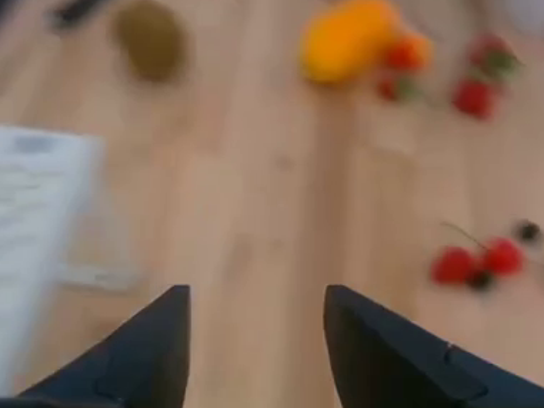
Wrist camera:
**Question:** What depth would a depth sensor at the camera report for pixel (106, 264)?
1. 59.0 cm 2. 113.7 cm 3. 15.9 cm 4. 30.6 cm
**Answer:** 4

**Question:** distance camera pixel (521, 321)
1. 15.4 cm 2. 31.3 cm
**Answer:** 2

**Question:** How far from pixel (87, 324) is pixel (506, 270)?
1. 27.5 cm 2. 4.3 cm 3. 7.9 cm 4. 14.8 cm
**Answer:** 1

